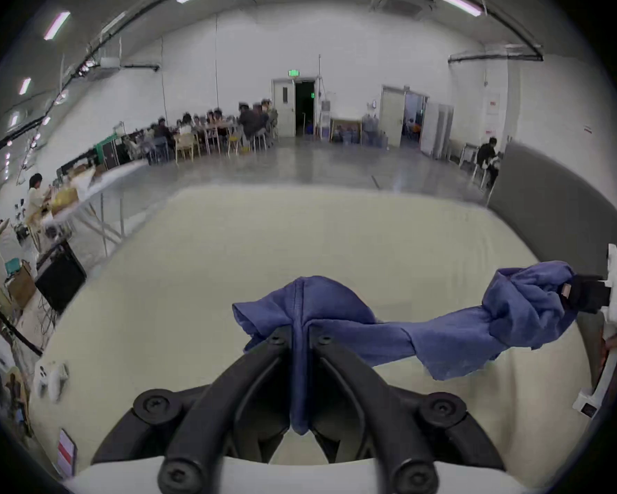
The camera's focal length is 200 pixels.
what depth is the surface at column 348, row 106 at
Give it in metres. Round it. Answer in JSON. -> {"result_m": 5.3}
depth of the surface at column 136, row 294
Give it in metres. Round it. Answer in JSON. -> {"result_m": 0.4}
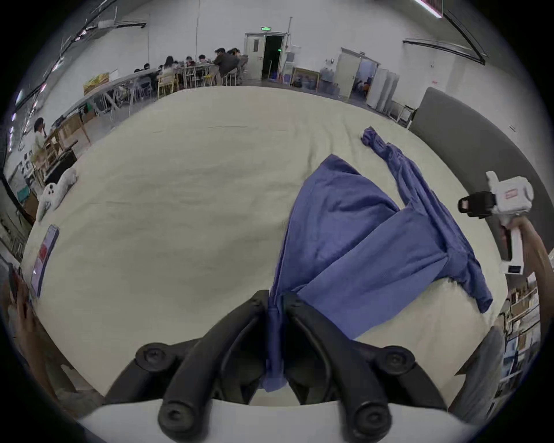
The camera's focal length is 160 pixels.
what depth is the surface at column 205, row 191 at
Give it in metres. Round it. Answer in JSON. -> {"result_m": 0.2}
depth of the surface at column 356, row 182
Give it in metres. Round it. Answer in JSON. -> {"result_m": 0.3}
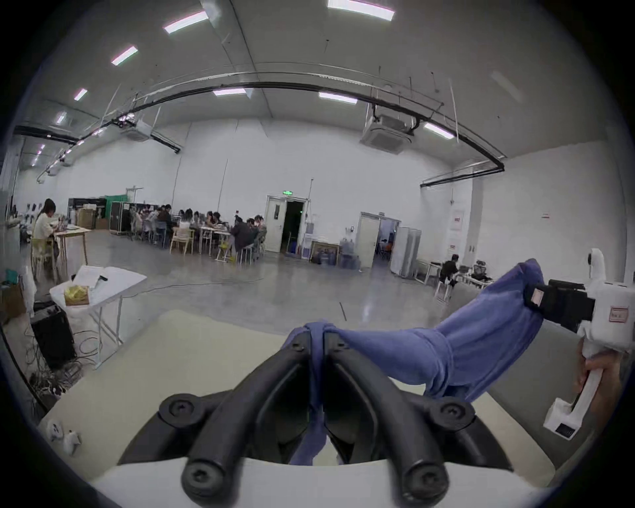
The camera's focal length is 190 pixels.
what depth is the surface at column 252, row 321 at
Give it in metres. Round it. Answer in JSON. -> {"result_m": 2.1}
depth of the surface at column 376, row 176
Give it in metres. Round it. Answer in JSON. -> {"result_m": 6.8}
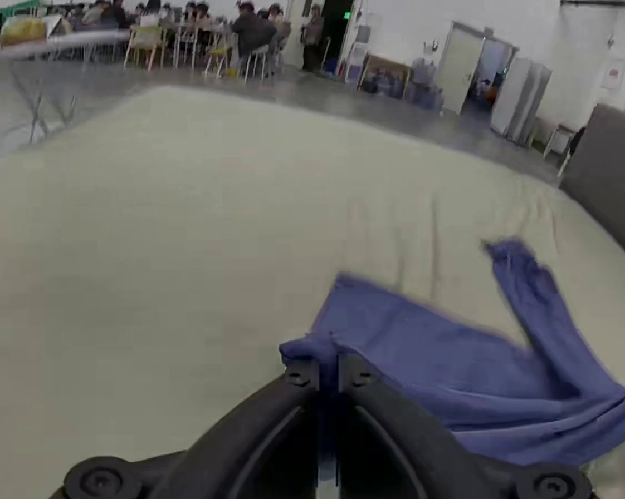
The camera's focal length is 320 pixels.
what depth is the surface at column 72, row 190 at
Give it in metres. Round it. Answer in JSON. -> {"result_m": 0.5}
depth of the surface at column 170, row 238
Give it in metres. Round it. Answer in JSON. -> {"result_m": 0.4}
